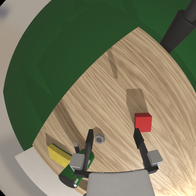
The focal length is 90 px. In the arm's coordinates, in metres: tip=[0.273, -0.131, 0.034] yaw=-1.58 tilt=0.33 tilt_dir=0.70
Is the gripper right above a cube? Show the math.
Cube: at (143, 121)
Where the gripper would land: (118, 119)
Gap right in the image ≈ 0.057 m
Gap up in the image ≈ 0.009 m (as if seen from straight overhead; perspective puts the point's pixel below the landing spot)
Image right, in the arm's axes = (cos(yaw), sin(yaw)) = (cos(-1.58), sin(-1.58)) = (-0.009, -1.000)
Image up, in the arm's axes = (-sin(yaw), cos(yaw)) = (1.000, -0.009)
Move = gap right × image right + gap up × image up = 0.057 × (-0.009, -1.000) + 0.009 × (1.000, -0.009) = (0.008, -0.057) m
New position = tip + move = (0.273, -0.131) + (0.008, -0.057) = (0.281, -0.188) m
Length of the move = √(0.008² + (-0.057)²) = 0.058 m
Lined up (within 0.02 m)? 0.058 ≥ 0.02, so no
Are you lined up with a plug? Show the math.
Plug: at (76, 147)
Where the gripper would land: (118, 119)
Gap right in the image ≈ -0.132 m
Gap up in the image ≈ -0.107 m
Image right, in the arm's axes = (cos(yaw), sin(yaw)) = (cos(-1.58), sin(-1.58)) = (-0.009, -1.000)
Image up, in the arm's axes = (-sin(yaw), cos(yaw)) = (1.000, -0.009)
Move = gap right × image right + gap up × image up = -0.132 × (-0.009, -1.000) + (-0.107) × (1.000, -0.009) = (-0.106, 0.133) m
New position = tip + move = (0.273, -0.131) + (-0.106, 0.133) = (0.167, 0.002) m
Length of the move = √((-0.106)² + 0.133²) = 0.170 m
Lined up (within 0.02 m)? 0.170 ≥ 0.02, so no
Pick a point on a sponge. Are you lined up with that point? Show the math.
Sponge: at (59, 155)
Where the gripper would land: (118, 119)
Gap right in the image ≈ -0.209 m
Gap up in the image ≈ -0.158 m
Image right, in the arm's axes = (cos(yaw), sin(yaw)) = (cos(-1.58), sin(-1.58)) = (-0.009, -1.000)
Image up, in the arm's axes = (-sin(yaw), cos(yaw)) = (1.000, -0.009)
Move = gap right × image right + gap up × image up = -0.209 × (-0.009, -1.000) + (-0.158) × (1.000, -0.009) = (-0.156, 0.210) m
New position = tip + move = (0.273, -0.131) + (-0.156, 0.210) = (0.117, 0.079) m
Length of the move = √((-0.156)² + 0.210²) = 0.262 m
Lined up (within 0.02 m)? 0.262 ≥ 0.02, so no
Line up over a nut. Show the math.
Nut: at (98, 140)
Where the gripper would land: (118, 119)
Gap right in the image ≈ -0.054 m
Gap up in the image ≈ -0.067 m
Image right, in the arm's axes = (cos(yaw), sin(yaw)) = (cos(-1.58), sin(-1.58)) = (-0.009, -1.000)
Image up, in the arm's axes = (-sin(yaw), cos(yaw)) = (1.000, -0.009)
Move = gap right × image right + gap up × image up = -0.054 × (-0.009, -1.000) + (-0.067) × (1.000, -0.009) = (-0.067, 0.055) m
New position = tip + move = (0.273, -0.131) + (-0.067, 0.055) = (0.206, -0.076) m
Length of the move = √((-0.067)² + 0.055²) = 0.087 m
Lined up already (within 0.02 m)? 0.087 ≥ 0.02, so no
